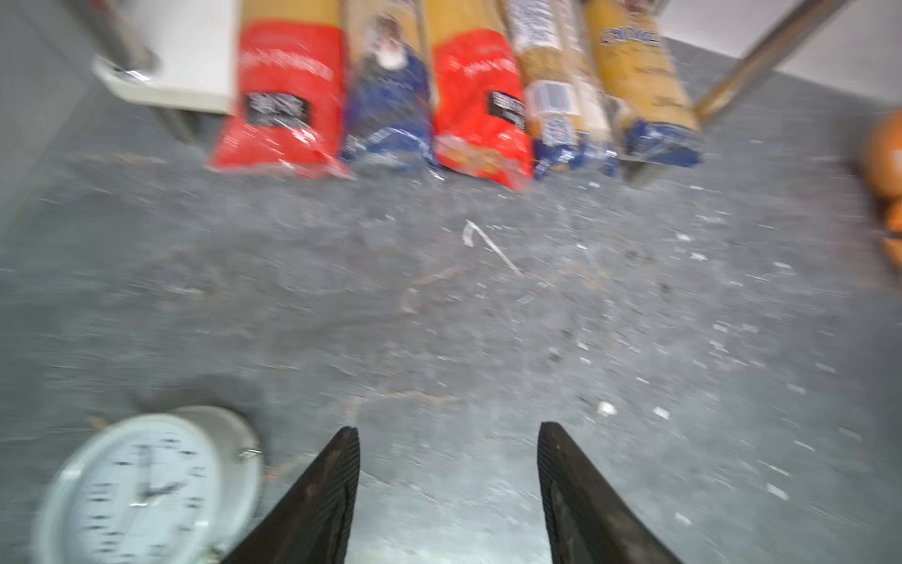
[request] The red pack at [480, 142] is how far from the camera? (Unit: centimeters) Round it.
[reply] Approx. 21cm
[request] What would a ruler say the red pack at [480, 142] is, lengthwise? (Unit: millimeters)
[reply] Approx. 106mm
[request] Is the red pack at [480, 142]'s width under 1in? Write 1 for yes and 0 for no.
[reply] 0
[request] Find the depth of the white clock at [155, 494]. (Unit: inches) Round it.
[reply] Approx. 7in
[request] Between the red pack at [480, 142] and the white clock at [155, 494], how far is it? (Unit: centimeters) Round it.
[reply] Approx. 27cm
